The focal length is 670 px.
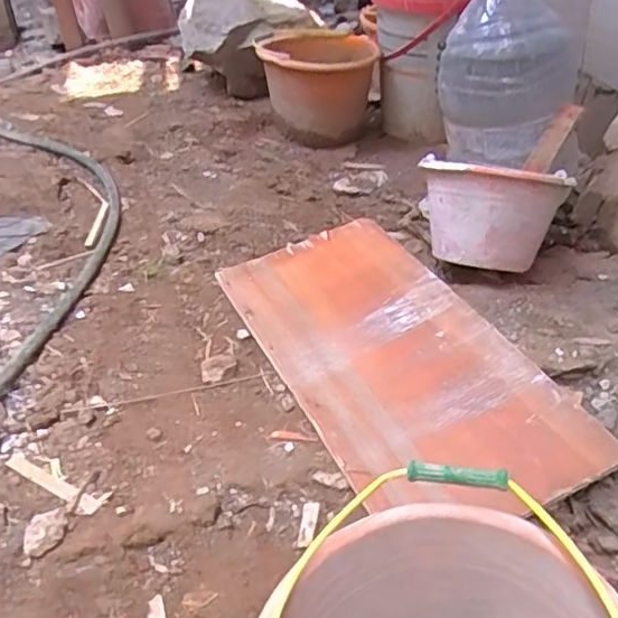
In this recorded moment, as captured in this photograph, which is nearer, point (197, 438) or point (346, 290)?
point (197, 438)

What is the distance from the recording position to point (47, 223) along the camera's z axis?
4.849ft

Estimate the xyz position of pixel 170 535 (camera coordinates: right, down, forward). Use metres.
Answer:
(-0.168, 0.276, 0.812)

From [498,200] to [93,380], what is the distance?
69.2cm

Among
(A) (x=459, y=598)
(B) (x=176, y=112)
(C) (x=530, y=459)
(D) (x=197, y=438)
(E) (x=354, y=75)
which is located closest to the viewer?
(A) (x=459, y=598)

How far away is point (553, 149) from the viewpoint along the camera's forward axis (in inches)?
48.35

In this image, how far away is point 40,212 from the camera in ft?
4.98

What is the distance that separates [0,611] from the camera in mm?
762

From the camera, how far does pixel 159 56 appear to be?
2289 mm

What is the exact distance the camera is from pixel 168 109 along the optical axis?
1.93 m

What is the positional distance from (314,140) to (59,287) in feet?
2.57

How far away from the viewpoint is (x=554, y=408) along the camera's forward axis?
85.2 cm

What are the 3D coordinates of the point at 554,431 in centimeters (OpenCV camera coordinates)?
(30.7, 15.3, 82.2)

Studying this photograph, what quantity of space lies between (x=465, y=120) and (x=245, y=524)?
84.9 cm

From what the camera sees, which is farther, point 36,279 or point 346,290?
point 36,279

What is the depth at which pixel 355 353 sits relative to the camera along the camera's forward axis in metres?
0.99

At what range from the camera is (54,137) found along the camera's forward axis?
70.52 inches

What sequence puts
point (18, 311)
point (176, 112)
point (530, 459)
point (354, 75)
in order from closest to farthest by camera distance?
point (530, 459), point (18, 311), point (354, 75), point (176, 112)

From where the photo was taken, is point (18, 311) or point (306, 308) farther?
point (18, 311)

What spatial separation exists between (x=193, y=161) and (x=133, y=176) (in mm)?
150

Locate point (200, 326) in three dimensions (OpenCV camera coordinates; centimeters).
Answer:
(-18.3, 3.0, 113.3)

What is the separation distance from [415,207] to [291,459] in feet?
2.39

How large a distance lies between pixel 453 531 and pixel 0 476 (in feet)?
2.11
